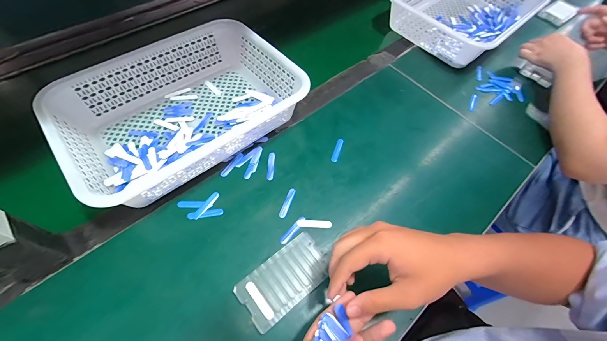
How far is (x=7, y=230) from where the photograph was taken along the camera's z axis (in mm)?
280

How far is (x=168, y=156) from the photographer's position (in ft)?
1.45

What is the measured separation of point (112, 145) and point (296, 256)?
0.36 m

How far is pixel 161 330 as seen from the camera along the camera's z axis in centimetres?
33.2

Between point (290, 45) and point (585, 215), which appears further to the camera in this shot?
point (290, 45)

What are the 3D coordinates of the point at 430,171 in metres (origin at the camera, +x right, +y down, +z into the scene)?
(0.224, 0.002, 0.480)

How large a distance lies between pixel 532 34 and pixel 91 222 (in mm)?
1128

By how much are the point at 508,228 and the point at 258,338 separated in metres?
0.68

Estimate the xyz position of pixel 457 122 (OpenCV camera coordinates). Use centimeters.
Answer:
(30.9, -9.8, 54.7)

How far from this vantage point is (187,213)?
402 millimetres

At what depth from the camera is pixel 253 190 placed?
433 millimetres

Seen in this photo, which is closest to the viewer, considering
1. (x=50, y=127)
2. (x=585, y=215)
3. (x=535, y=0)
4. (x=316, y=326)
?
(x=316, y=326)

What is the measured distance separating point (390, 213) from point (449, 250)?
0.17m

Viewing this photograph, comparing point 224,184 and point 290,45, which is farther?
point 290,45

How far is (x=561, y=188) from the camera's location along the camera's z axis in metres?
0.61

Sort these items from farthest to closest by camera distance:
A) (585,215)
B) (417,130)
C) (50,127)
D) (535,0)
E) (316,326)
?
(535,0) → (585,215) → (417,130) → (50,127) → (316,326)

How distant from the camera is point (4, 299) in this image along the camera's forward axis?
0.33m

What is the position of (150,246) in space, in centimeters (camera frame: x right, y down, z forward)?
(-21.1, 10.6, 37.5)

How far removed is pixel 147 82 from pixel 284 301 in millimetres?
449

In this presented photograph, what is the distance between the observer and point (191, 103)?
0.52 m

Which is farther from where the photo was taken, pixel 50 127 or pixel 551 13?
pixel 551 13

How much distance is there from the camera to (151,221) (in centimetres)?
39.1

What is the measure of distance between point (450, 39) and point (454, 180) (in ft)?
1.06
